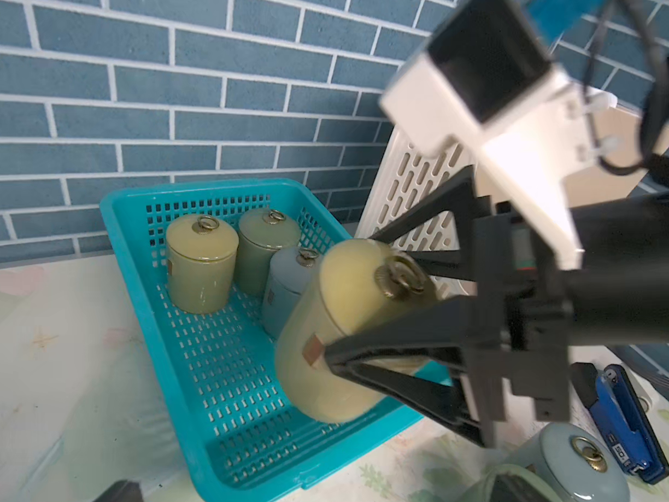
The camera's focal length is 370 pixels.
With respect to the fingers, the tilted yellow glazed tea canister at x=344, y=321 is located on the right.
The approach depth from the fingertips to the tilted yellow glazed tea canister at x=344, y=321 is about 3 inches.
